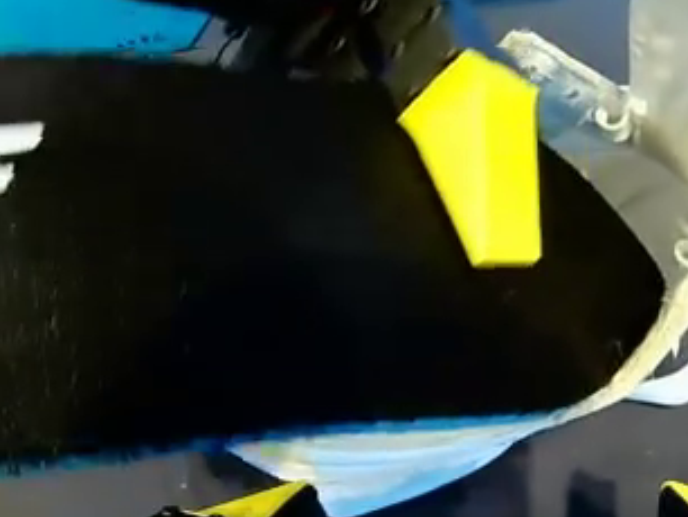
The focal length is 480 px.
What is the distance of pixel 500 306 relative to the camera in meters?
0.08

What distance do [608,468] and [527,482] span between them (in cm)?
3.6

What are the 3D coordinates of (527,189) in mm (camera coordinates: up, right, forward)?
(13, 33, 83)

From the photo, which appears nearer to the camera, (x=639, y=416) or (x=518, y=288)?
(x=518, y=288)

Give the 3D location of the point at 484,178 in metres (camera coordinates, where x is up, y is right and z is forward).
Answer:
(0.014, 0.024, 0.079)

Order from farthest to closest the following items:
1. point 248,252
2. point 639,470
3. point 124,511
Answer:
point 124,511 → point 639,470 → point 248,252

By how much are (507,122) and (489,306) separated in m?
0.03

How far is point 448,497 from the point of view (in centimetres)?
16.8

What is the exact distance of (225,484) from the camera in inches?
7.39

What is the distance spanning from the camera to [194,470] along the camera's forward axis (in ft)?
0.63

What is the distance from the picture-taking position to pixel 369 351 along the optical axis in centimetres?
6.5

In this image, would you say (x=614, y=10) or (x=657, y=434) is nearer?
(x=657, y=434)

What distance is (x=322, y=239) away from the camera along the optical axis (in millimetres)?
68

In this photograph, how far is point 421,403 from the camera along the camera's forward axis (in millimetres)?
65

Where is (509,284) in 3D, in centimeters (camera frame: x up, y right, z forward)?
(-0.5, 3.0, 8.3)

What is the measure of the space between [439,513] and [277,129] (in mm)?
158

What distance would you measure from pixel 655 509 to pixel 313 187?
187mm

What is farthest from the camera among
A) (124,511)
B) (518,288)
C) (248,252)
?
(124,511)

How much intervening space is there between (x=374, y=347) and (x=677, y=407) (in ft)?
0.58

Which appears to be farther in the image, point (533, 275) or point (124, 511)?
point (124, 511)

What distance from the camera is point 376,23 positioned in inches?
4.23

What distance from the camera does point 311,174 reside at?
72mm
